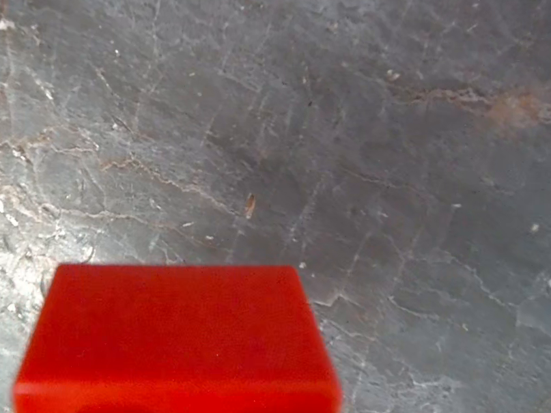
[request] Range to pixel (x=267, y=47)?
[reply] 13.1 centimetres
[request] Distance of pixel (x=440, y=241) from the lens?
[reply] 15.8 centimetres
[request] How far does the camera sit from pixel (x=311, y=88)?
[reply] 13.7 centimetres
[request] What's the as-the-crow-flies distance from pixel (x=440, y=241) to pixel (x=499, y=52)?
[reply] 5.4 centimetres
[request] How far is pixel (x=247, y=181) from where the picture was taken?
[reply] 13.9 centimetres
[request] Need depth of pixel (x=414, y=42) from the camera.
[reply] 14.1 centimetres
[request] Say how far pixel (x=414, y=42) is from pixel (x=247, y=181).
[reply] 6.0 centimetres
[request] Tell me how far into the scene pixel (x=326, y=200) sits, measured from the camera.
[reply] 14.6 centimetres
